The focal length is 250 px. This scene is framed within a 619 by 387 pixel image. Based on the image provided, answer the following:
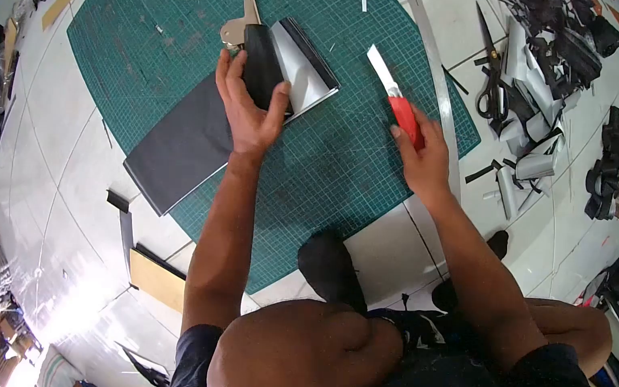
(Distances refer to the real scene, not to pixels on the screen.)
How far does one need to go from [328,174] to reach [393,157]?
11.8 centimetres

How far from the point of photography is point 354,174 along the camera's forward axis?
1.383ft

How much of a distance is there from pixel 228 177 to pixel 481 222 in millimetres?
515

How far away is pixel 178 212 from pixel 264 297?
26.9 centimetres

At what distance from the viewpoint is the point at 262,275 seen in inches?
19.89

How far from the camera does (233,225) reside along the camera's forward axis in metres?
0.32

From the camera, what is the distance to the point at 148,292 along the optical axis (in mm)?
562

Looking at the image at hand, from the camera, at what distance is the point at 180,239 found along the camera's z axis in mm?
491

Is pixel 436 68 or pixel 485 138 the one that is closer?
pixel 436 68

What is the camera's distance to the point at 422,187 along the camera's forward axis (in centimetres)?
33.1

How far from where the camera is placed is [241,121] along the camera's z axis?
319 millimetres

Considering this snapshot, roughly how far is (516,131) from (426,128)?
0.905 ft

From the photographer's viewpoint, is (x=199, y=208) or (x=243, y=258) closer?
(x=243, y=258)

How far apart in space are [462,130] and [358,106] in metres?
0.20

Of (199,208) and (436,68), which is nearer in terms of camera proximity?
(436,68)

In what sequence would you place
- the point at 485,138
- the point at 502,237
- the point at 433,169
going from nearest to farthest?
1. the point at 433,169
2. the point at 485,138
3. the point at 502,237

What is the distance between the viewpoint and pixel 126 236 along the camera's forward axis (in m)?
0.50

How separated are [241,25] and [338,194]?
13.20 inches

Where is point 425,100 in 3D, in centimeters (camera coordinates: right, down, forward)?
(19.9, -15.9, 37.0)

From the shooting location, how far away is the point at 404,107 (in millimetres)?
333

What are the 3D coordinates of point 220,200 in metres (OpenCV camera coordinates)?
(-0.123, 0.011, 0.327)

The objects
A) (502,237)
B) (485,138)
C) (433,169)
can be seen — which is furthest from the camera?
(502,237)

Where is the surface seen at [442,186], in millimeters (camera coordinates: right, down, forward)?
(191, -8, 321)
